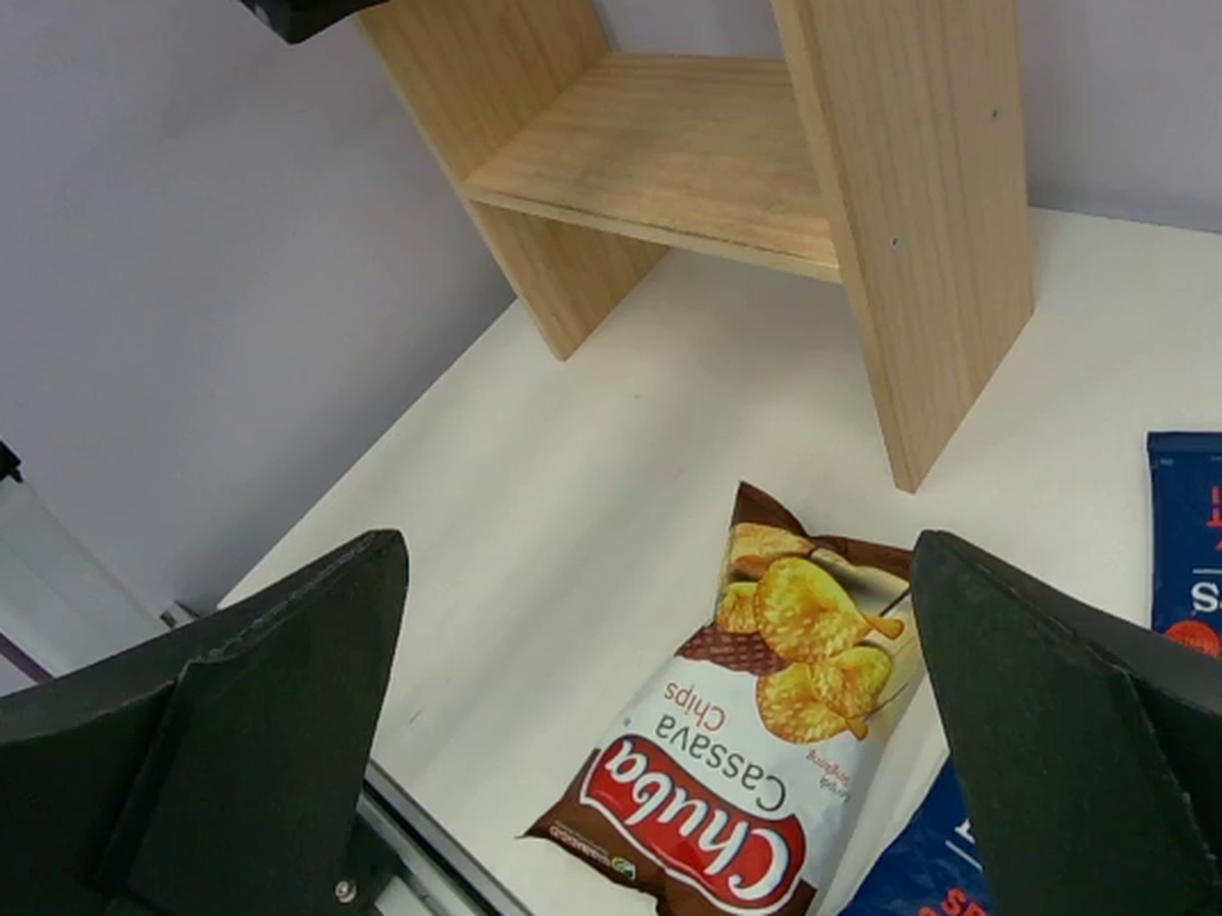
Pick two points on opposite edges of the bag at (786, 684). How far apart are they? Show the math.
Real size ≈ 24.3 cm
Edges: (656, 898), (873, 544)
Apparent size = √((873 − 656)² + (898 − 544)²) = 415 px
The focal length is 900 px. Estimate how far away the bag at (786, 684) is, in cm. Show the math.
Depth = focal length × real size ÷ apparent size = 900 × 24.3 ÷ 415 = 52.7 cm
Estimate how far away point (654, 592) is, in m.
0.68
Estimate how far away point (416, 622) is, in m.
0.74
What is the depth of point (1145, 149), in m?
0.71
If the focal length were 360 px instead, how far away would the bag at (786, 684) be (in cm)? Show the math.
Depth = focal length × real size ÷ apparent size = 360 × 24.3 ÷ 415 = 21.1 cm
